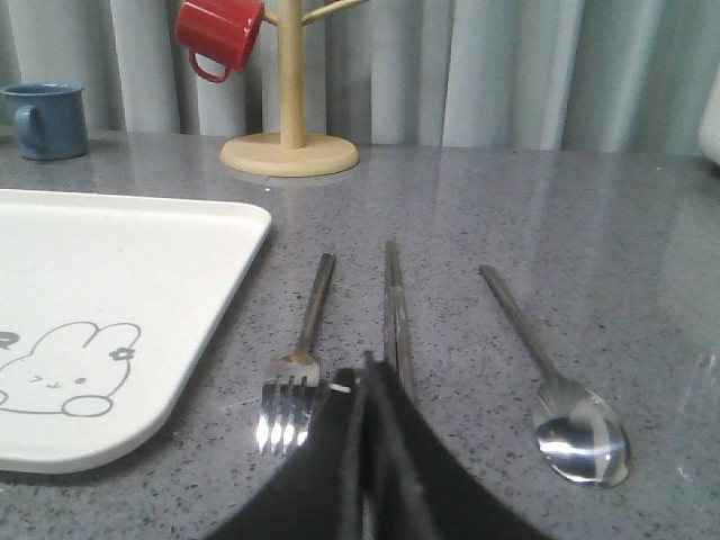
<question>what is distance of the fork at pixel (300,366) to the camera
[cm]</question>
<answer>about 25 cm</answer>
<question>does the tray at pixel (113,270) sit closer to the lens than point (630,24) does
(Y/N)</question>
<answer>Y</answer>
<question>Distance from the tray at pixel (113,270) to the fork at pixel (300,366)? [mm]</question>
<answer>about 166 mm</answer>
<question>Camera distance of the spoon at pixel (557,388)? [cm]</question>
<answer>about 24 cm</answer>
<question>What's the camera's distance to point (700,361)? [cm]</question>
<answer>about 28 cm</answer>
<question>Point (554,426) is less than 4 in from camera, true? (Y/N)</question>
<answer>N</answer>
